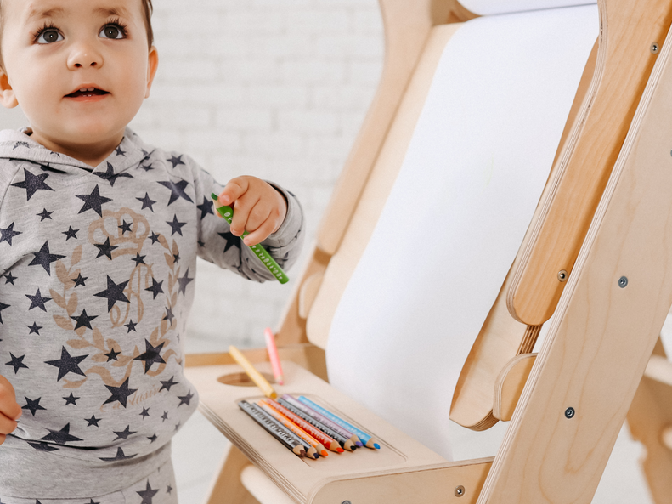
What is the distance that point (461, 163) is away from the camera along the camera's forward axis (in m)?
1.12

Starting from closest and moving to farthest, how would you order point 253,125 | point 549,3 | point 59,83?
point 59,83
point 549,3
point 253,125

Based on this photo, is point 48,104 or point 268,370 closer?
point 48,104

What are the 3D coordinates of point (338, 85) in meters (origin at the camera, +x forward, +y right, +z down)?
(2.87, 0.01, -0.51)

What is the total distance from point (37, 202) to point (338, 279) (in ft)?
1.57

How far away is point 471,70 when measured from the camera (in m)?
1.18

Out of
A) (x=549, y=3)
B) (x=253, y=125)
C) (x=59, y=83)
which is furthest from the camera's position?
(x=253, y=125)

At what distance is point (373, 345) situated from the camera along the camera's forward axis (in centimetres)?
111

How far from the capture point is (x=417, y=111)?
1274mm

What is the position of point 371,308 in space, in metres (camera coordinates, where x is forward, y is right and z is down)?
(1.15, 0.04, 0.07)

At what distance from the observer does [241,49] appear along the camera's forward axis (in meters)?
3.06

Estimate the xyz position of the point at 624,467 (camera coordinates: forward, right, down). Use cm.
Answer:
(215, 65, 48)

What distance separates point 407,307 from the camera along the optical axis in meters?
1.09

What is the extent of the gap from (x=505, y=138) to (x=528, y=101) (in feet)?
0.16

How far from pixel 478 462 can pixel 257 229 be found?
32 cm

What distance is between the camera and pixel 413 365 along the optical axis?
3.42ft

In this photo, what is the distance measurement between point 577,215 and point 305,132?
2.11 metres

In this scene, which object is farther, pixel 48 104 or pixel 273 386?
pixel 273 386

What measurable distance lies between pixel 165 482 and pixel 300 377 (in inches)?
10.3

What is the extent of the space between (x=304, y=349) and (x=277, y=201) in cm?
34

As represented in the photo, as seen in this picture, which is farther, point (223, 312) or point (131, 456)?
point (223, 312)

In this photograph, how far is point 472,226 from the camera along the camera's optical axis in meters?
1.06

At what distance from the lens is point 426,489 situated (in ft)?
2.74
